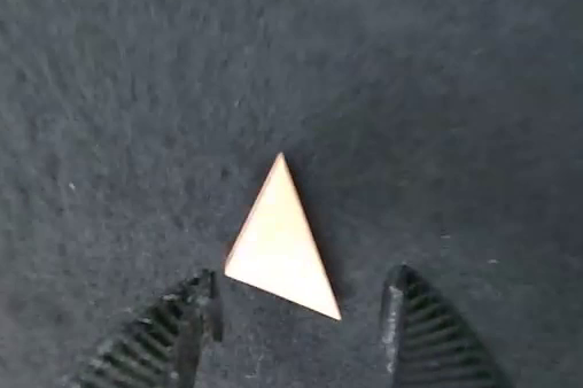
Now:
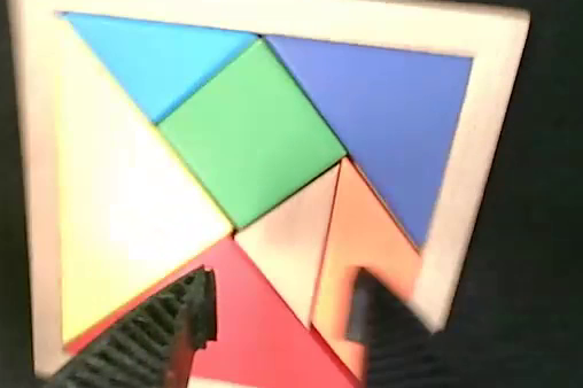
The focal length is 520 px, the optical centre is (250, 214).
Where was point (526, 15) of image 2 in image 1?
out of view
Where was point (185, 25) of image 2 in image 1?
out of view
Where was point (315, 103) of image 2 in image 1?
out of view
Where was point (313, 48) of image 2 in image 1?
out of view
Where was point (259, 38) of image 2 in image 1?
out of view
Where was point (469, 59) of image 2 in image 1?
out of view
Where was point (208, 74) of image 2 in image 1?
out of view
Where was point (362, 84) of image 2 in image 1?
out of view
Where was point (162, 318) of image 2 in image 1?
on the gripper
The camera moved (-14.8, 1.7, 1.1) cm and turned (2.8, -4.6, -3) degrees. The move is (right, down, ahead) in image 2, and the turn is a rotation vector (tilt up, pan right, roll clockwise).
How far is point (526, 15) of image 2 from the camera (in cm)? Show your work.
In image 1: out of view, so can't triangulate
Depth ≈ 12.7 cm
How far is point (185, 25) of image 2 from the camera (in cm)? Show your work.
In image 1: out of view, so can't triangulate
Depth ≈ 13.4 cm
